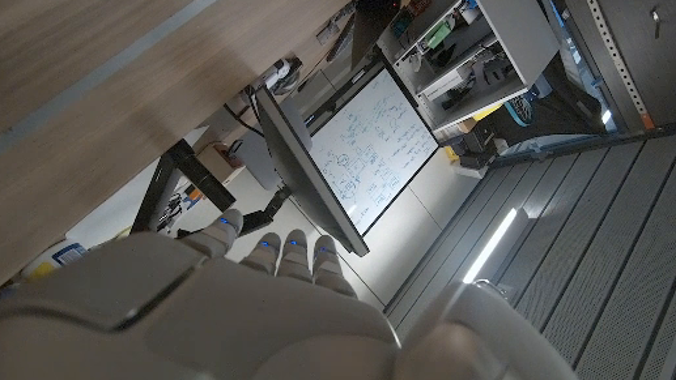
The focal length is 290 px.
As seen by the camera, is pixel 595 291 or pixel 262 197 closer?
pixel 595 291

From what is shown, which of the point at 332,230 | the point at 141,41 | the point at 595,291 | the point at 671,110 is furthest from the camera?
the point at 671,110

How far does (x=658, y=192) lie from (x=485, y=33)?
1.294 metres

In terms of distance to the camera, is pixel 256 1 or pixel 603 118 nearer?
pixel 256 1

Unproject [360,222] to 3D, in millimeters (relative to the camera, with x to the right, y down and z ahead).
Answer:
(174, 232, 2168)

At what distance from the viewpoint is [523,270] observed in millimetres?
1709

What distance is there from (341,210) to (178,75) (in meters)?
0.348

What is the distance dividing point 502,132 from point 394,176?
0.969m

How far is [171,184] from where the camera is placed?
59.2cm

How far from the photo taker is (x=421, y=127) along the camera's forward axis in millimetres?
2271

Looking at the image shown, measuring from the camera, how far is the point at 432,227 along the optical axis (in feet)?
8.446

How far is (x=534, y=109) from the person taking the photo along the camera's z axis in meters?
1.980

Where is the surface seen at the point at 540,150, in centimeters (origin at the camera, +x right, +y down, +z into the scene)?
(170.6, -30.1, 234.4)

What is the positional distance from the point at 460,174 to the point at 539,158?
642 millimetres

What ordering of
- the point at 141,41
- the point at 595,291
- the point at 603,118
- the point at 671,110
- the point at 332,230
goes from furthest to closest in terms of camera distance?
the point at 603,118
the point at 671,110
the point at 595,291
the point at 332,230
the point at 141,41

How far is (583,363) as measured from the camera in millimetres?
1147

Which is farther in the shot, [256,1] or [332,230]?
[332,230]

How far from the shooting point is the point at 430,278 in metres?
2.270

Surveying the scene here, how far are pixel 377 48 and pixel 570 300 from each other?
1919mm

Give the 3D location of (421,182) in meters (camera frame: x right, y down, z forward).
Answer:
(0.758, -0.061, 2.559)

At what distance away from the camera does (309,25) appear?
0.533 m

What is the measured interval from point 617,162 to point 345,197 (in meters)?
1.814

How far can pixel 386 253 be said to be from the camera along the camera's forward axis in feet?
8.010
